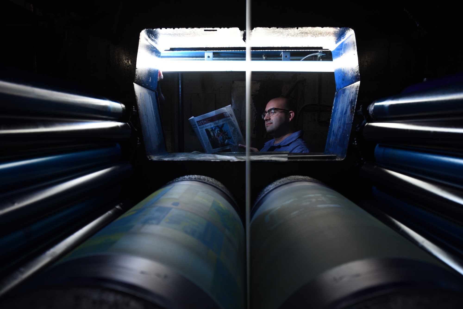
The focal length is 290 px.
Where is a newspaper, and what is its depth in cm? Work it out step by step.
Position in the image: (218, 131)
Edge pixels: (191, 117), (243, 149)
Span in pixels = sqrt((243 - 191)^2 + (149 - 117)^2) = 61 px
True span ≈ 38.6 cm
Distance from the camera = focal length * true span / span in pixels = 290 * 38.6 / 61 = 183.5 cm
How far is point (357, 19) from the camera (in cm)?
120.8
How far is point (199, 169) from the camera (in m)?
1.27
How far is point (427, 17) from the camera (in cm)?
118.3
